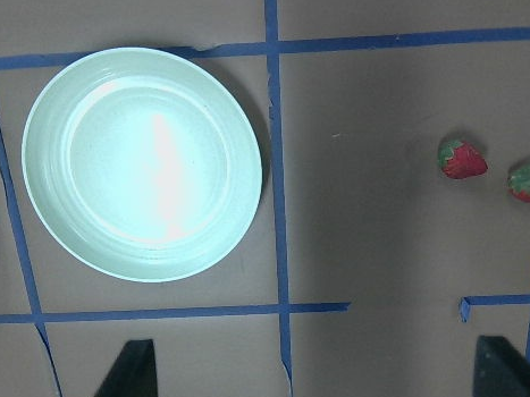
### Edge to edge, how wide is the red strawberry at pixel (460, 160)?
0.035 metres

